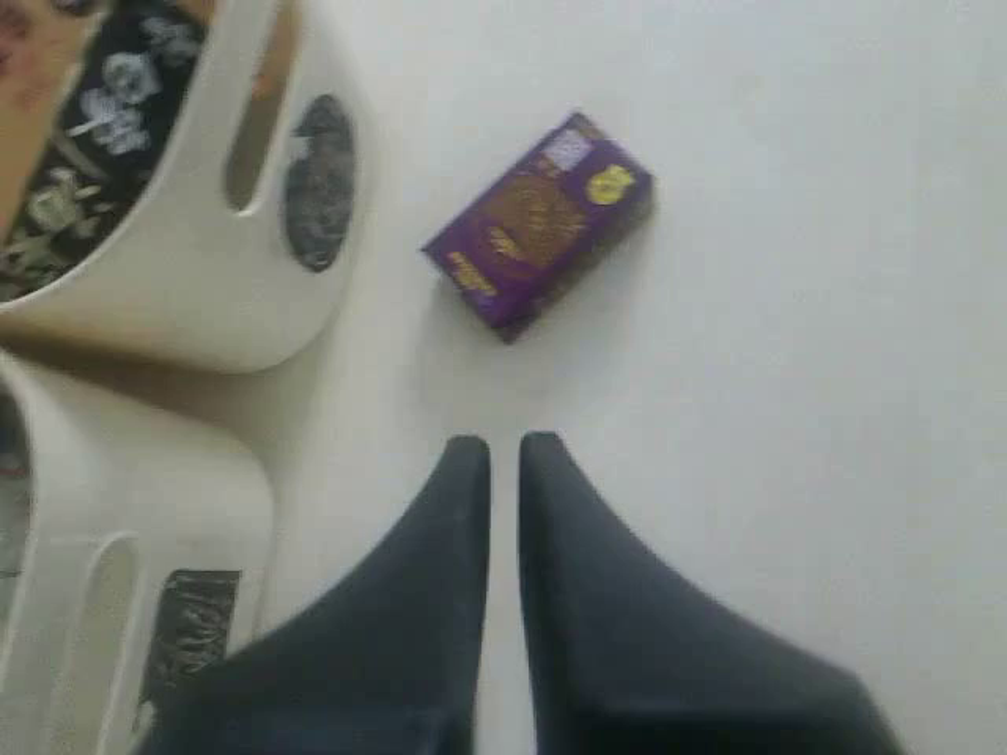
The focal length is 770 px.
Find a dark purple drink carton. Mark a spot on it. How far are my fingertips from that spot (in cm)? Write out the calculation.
Where the fingertips would meet: pixel (511, 548), depth ≈ 12.0 cm
Dark purple drink carton: pixel (537, 225), depth ≈ 30.3 cm
Forward = object depth − fingertip depth = 30.3 − 12.0 = 18.3 cm
Right of the fingertips ≈ 1.3 cm
Down from the fingertips ≈ -7.8 cm
Total distance = √(forward² + right² + down²) = √(18.3² + 1.3² + (-7.8)²) = 19.9 cm
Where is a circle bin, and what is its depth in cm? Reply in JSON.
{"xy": [205, 299], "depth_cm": 26.9}
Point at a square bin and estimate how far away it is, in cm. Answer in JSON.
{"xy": [126, 518], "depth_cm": 24.1}
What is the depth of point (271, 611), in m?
0.327
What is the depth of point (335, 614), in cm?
7.4
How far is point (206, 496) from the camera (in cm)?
29.2
